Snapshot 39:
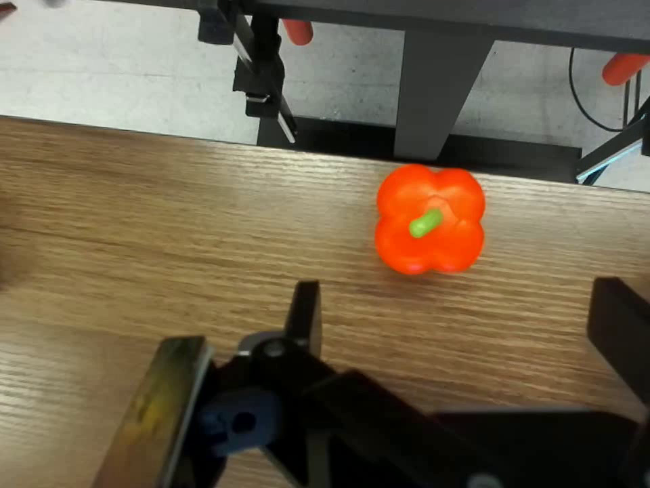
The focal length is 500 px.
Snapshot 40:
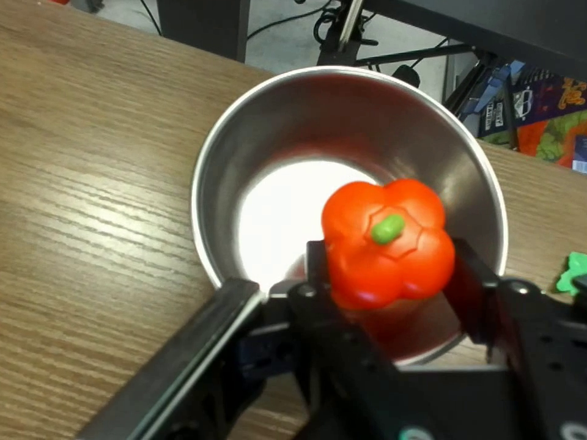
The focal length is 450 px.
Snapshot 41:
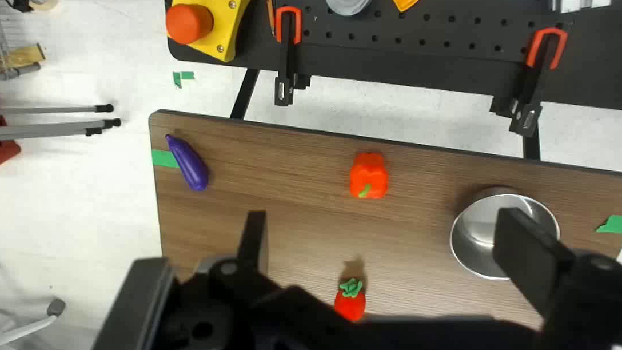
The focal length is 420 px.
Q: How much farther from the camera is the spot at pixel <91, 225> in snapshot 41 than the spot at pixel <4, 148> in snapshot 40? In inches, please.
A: 59.6 inches.
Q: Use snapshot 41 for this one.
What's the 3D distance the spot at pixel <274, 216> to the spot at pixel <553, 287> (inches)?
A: 20.0 inches.
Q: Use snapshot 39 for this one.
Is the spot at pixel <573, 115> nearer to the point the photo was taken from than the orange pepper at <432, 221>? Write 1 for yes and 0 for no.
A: 0
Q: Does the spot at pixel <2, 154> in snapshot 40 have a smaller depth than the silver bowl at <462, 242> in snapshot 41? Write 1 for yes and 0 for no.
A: 1
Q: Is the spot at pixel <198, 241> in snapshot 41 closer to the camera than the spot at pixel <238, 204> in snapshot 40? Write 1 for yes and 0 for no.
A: 0
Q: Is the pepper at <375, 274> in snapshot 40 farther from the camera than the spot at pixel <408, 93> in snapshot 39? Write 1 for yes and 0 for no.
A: 0
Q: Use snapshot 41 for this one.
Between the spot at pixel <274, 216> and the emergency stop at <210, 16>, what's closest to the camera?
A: The emergency stop at <210, 16>.
